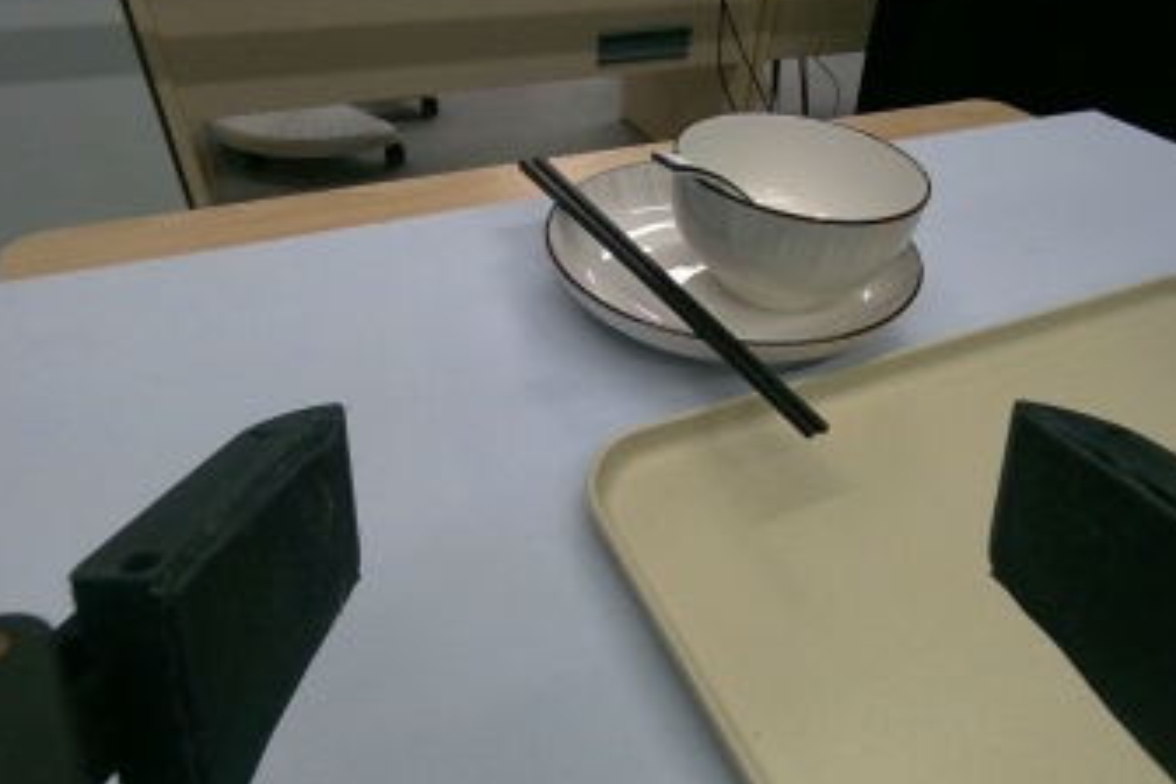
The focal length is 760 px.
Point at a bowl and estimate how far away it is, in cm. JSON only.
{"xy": [799, 246], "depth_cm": 30.7}
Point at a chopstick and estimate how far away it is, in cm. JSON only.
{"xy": [782, 390], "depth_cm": 27.0}
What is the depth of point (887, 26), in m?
1.389
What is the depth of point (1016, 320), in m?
0.356
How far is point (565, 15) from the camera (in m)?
1.448
